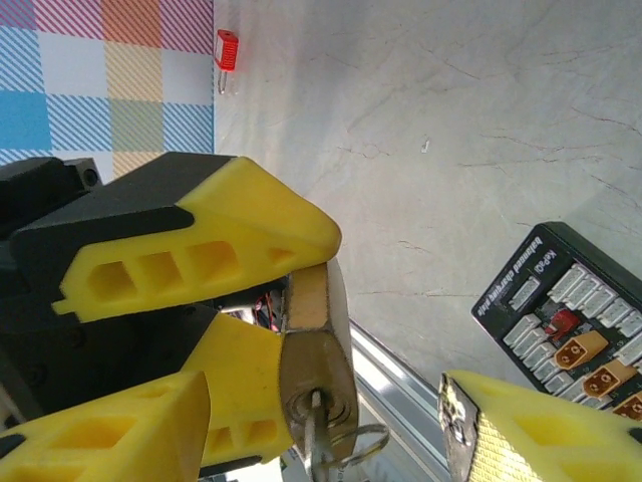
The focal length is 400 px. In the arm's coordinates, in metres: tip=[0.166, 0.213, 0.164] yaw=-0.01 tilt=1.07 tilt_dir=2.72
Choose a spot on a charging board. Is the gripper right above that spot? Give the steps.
Charging board: at (560, 308)
Spot straight below the gripper: (322, 391)
Offset right in the picture: about -0.020 m, after correcting for the viewing angle (in raw pixels, the point is right of the landing spot)
Offset up in the picture: about -0.006 m, after correcting for the viewing angle (in raw pixels, the point is above the landing spot)
Picture right, in the arm's axes = (cos(yaw), sin(yaw)) = (cos(-0.01), sin(-0.01)) = (1.000, -0.010)
Picture up, in the arm's axes = (-sin(yaw), cos(yaw)) = (0.010, 1.000)
Move = offset right * picture right + offset up * picture up = -0.020 * (1.000, -0.010) + (-0.006) * (0.010, 1.000) = (-0.020, -0.006) m
New position = tip + move = (0.166, 0.213) + (-0.020, -0.006) = (0.146, 0.207) m
Length of the move = sqrt((-0.020)^2 + (-0.006)^2) = 0.021 m
Lined up (within 0.02 m)? 0.021 >= 0.02, so no
